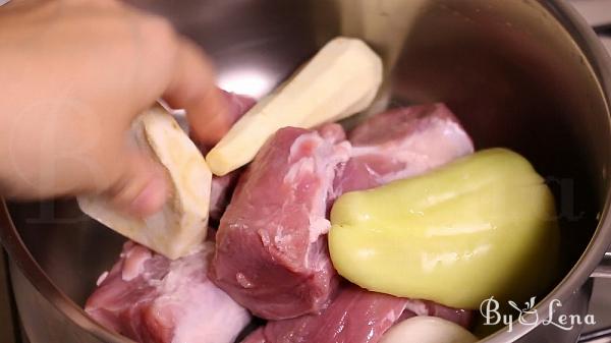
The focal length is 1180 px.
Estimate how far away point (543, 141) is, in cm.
61.5
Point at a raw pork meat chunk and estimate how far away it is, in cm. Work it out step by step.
Location: (280, 227)
Endpoints: (262, 317), (302, 129)
Span in pixels = √((302 − 262)² + (317 − 129)²) = 192 px
Physical span ≈ 8.9 cm
Depth = focal length × physical span / span in pixels = 1180 × 8.9 / 192 = 54.7 cm
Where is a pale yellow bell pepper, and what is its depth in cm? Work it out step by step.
Location: (451, 232)
Endpoints: (329, 244), (555, 222)
Span in pixels = √((555 − 329)² + (244 − 222)²) = 227 px
Physical span ≈ 10.6 cm
Depth = focal length × physical span / span in pixels = 1180 × 10.6 / 227 = 55.1 cm
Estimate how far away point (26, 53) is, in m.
0.46
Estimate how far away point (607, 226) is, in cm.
49.1
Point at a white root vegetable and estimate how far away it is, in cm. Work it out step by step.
Location: (306, 100)
Endpoints: (208, 163), (377, 55)
Span in pixels = √((377 − 208)² + (163 − 55)²) = 201 px
Physical span ≈ 10.5 cm
Depth = focal length × physical span / span in pixels = 1180 × 10.5 / 201 = 61.6 cm
